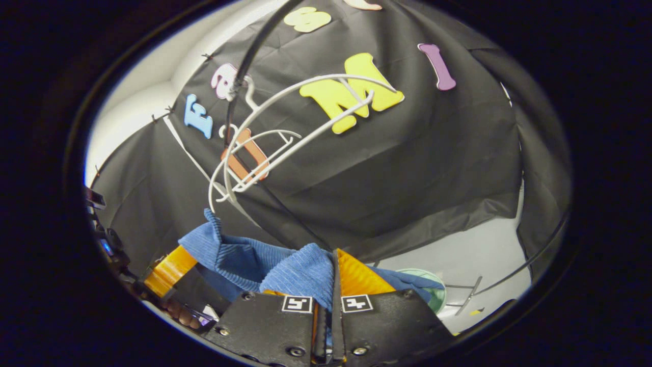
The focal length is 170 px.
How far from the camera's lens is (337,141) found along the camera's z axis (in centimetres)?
69.4

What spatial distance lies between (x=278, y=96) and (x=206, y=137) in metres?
0.878

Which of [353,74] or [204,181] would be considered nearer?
[353,74]

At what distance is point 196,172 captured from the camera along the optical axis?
0.612m

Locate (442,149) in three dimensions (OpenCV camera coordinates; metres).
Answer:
(0.565, -0.215, 0.636)

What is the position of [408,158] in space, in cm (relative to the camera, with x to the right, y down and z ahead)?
(38.2, -15.5, 69.5)

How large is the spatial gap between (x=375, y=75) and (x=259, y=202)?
1026 mm

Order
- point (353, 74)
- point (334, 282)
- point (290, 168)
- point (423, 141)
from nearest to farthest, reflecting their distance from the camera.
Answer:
point (334, 282)
point (353, 74)
point (423, 141)
point (290, 168)

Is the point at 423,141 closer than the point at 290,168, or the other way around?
the point at 423,141

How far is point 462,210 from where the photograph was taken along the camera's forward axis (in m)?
0.886

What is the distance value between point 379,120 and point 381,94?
12.9 centimetres

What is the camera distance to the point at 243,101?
62.4cm

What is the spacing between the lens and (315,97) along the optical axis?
57.7 cm

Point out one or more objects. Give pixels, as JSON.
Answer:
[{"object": "blue shirt", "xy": [239, 254]}]

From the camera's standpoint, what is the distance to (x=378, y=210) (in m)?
0.932

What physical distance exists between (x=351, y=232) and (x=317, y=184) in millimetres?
490

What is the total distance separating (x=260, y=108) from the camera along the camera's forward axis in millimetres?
225

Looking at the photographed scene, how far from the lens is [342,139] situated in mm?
684
